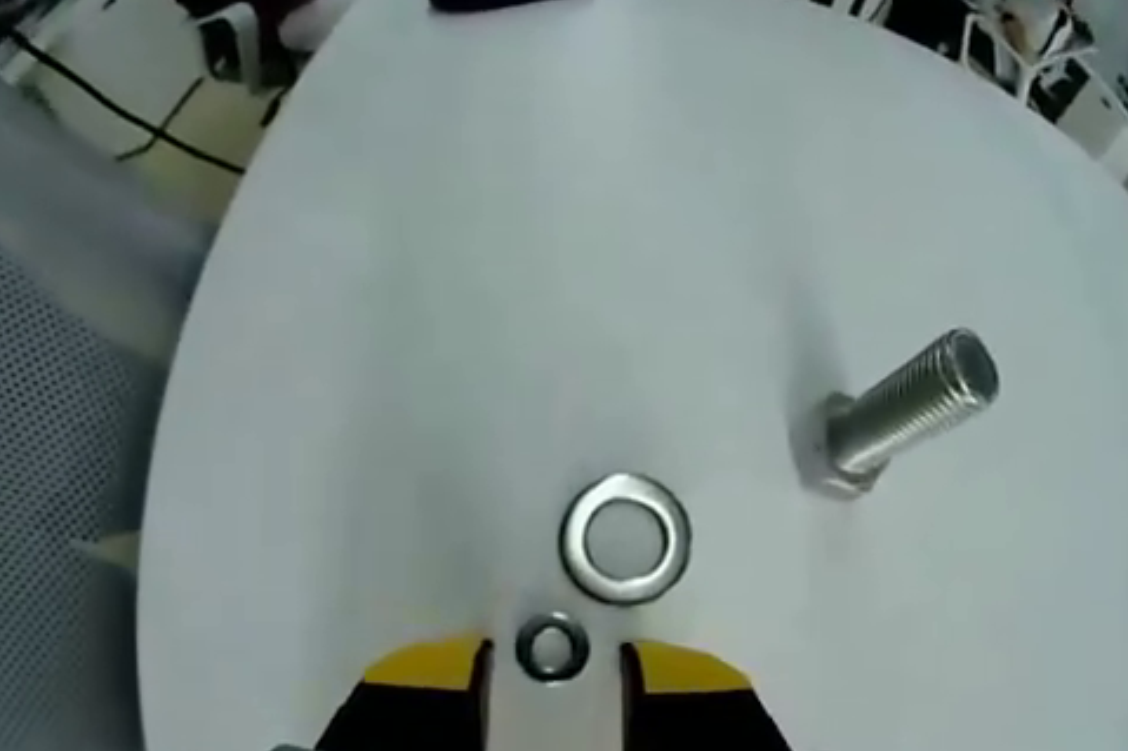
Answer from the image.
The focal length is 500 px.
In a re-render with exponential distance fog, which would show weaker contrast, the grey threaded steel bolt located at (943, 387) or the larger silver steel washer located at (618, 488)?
the larger silver steel washer
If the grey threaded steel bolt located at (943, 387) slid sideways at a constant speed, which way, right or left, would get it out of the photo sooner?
right
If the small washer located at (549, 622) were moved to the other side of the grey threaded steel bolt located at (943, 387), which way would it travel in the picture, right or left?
right
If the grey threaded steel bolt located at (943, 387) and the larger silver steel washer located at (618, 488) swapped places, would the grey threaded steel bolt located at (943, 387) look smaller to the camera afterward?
yes
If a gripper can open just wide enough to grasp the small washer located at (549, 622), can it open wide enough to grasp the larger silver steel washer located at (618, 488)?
no
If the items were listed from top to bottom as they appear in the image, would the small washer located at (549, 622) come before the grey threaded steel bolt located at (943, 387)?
no
